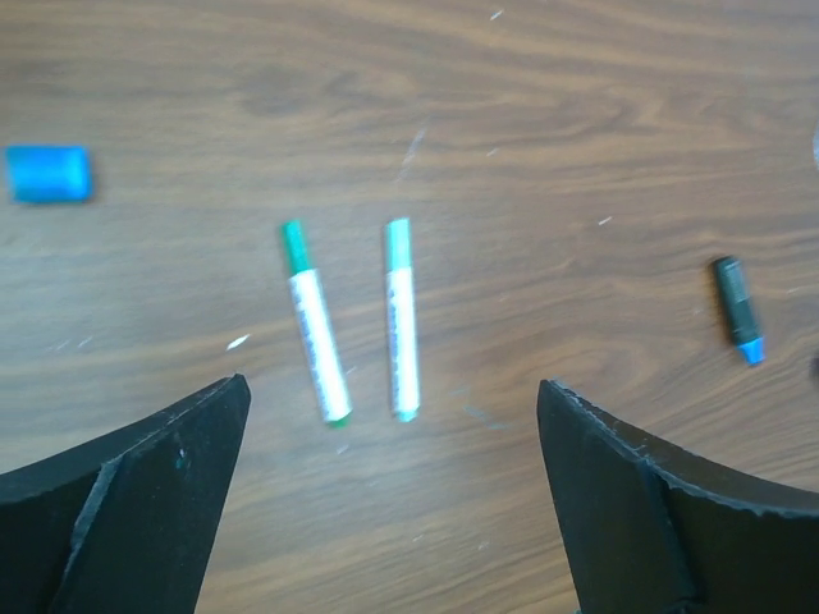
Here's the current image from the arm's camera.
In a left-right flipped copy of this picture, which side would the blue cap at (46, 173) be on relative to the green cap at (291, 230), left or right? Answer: right
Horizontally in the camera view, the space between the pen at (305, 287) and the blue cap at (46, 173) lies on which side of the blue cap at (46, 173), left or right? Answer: right
